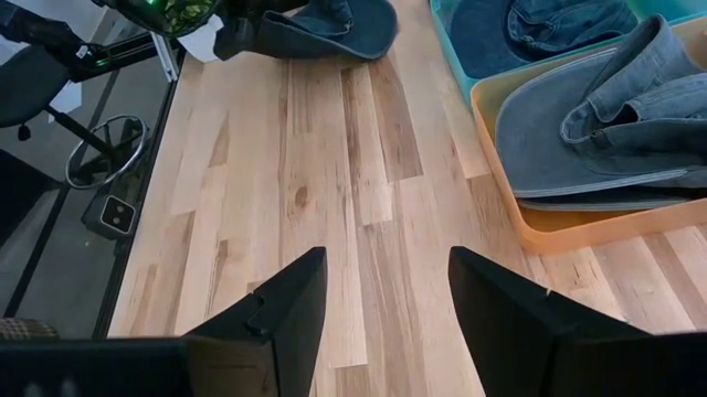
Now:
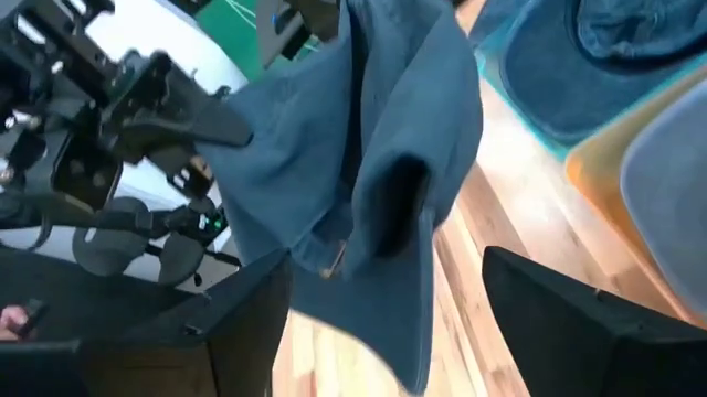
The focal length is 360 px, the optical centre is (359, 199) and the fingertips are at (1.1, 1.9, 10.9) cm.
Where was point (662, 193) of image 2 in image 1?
[518, 130]
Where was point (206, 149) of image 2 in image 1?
out of view
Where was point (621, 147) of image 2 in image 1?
[506, 93]
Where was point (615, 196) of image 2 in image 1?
[491, 126]
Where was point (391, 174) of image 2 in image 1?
out of view
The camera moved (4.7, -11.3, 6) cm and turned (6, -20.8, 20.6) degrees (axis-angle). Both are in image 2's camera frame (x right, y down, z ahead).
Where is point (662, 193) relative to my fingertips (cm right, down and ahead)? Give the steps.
In image 1: (518, 130)
Lens distortion: small
With the camera's turn undone = (518, 130) rotated by (-6, 20.8, -20.6) degrees = (662, 66)
Parallax in y = 66 - 193 = -127 px
Pixels from centre = 66 - 199 = -133 px
Depth = (focal length * move down - pixels from centre * move ahead) / parallax = (360 * (-11.3) - (-133) * 6) / (-127) = (-4068 - (-798)) / (-127) = -3270 / (-127) = 25.7 cm
Right of the camera: about 21.9 cm
Down from the camera: about -0.4 cm
Offset = (right, down, depth) - fingertips = (21.9, -0.4, 25.7) - (1.1, 1.9, 10.9) = (20.8, -2.3, 14.8) cm
Would closing now pinch that exact spot? no
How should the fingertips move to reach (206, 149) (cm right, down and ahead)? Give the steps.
In image 1: out of view, so can't triangulate
Depth by eye: about 22.2 cm
Right of the camera = (x - centre x) * depth / focal length = (206 - 359) * 22.2 / 360 = -9.4 cm
Down from the camera = (y - centre y) * depth / focal length = (149 - 199) * 22.2 / 360 = -3.1 cm
Offset = (right, down, depth) - fingertips = (-9.4, -3.1, 22.2) - (1.1, 1.9, 10.9) = (-10.5, -5.0, 11.3) cm
Would closing now pinch that exact spot? no
